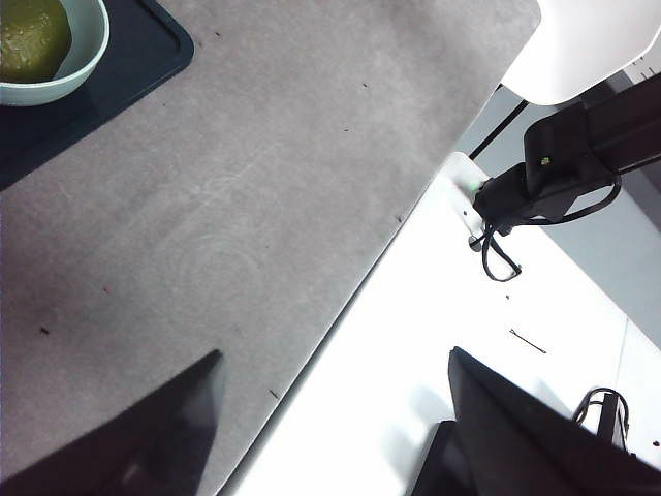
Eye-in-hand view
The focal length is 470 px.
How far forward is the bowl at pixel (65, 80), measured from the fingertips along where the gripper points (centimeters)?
The approach depth from the fingertips to the bowl is about 21.5 cm.
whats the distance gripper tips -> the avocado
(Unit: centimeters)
The distance separating the avocado from the fingertips is 31.4 cm.
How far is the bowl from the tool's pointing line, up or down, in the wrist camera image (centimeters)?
Measured in the wrist cam image, the bowl's vertical distance from the end effector's aim line is 6.7 cm up.
